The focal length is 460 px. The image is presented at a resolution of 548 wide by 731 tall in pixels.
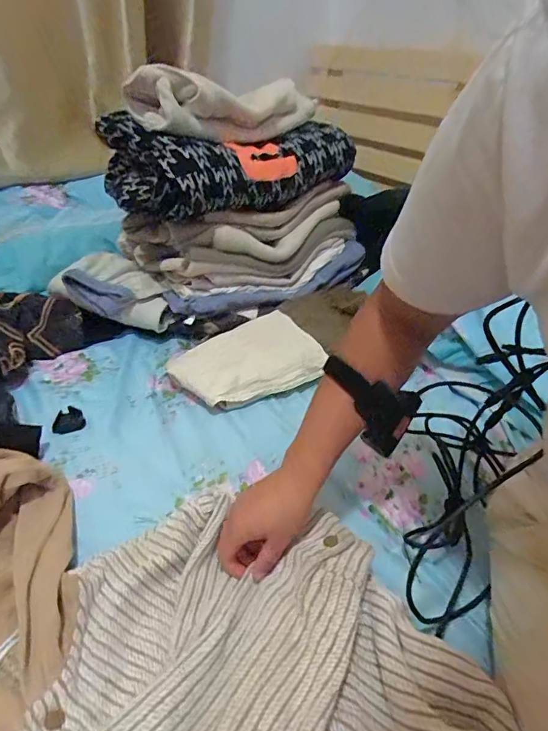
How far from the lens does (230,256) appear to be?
2.400ft

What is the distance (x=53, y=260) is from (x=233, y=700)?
71.1 centimetres

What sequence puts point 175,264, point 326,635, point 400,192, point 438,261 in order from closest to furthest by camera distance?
1. point 438,261
2. point 326,635
3. point 175,264
4. point 400,192

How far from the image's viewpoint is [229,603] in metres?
0.426

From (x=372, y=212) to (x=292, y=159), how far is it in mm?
203

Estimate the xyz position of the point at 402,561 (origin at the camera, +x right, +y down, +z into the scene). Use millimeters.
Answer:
(130, 199, 478)

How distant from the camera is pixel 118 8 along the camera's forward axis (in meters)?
0.972

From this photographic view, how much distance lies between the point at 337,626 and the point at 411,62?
1.283 metres

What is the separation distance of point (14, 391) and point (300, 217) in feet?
1.780

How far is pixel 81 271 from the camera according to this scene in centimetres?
74.6

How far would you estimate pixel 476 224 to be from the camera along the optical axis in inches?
10.65

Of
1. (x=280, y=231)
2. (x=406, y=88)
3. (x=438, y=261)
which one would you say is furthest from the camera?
(x=406, y=88)

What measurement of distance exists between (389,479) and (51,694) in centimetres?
38.9

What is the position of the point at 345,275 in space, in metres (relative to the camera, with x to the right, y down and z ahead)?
(0.133, -0.171, 0.862)

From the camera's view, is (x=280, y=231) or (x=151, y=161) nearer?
(x=151, y=161)

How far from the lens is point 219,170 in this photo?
2.134 ft

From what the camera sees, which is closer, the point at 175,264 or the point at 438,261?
the point at 438,261

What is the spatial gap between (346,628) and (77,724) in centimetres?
21.8

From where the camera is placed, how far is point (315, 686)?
35.6 cm

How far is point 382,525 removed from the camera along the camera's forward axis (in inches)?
20.04

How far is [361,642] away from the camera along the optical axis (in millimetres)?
420

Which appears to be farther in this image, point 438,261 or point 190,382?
point 190,382

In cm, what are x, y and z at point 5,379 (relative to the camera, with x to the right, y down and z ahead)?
(-36.6, 1.9, 62.2)
